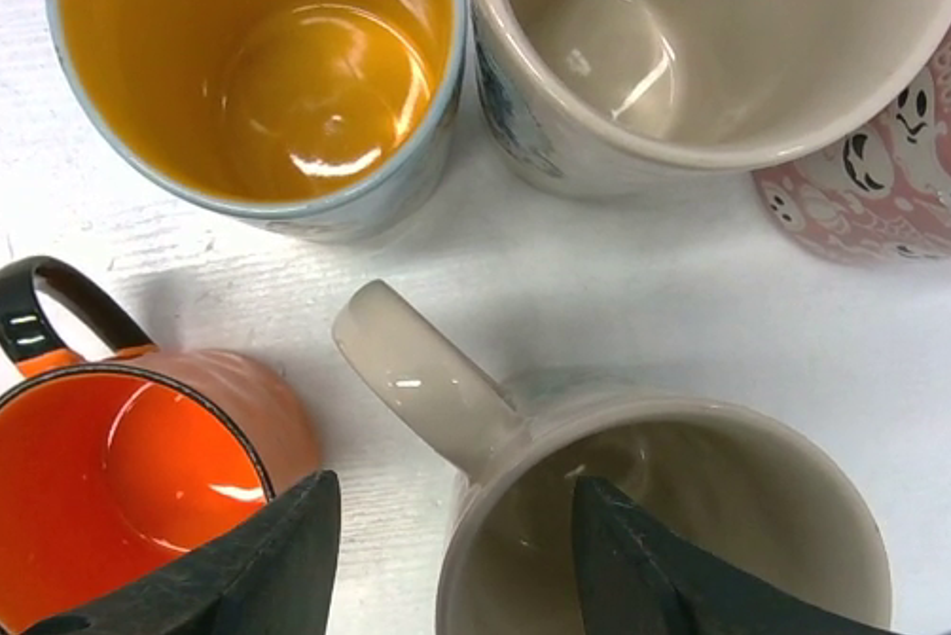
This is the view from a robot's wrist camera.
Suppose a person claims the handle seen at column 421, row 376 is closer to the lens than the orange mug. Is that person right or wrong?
right
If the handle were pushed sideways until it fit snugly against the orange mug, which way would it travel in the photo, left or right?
left
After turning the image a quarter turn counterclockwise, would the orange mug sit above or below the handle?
below
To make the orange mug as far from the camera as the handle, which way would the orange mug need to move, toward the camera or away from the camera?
toward the camera
